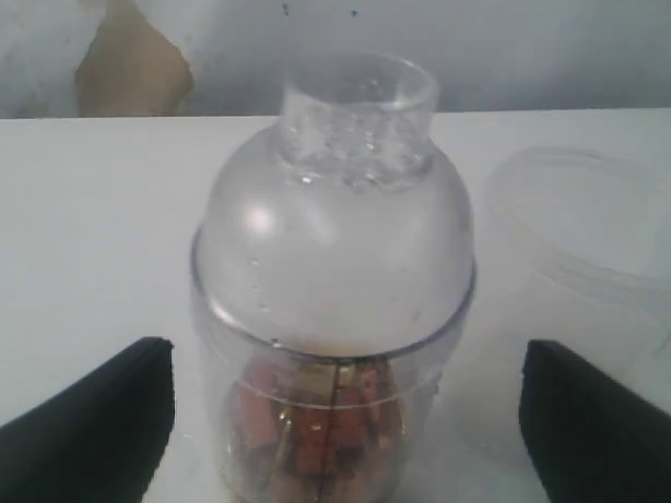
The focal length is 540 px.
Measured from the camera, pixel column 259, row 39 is 53.6 cm away.
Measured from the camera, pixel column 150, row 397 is 10.6 cm away.
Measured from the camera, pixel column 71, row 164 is 45.5 cm away.
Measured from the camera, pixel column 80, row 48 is 50.9 cm away.
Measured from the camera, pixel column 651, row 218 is 47.4 cm away.
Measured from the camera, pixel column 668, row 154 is 56.9 cm away.
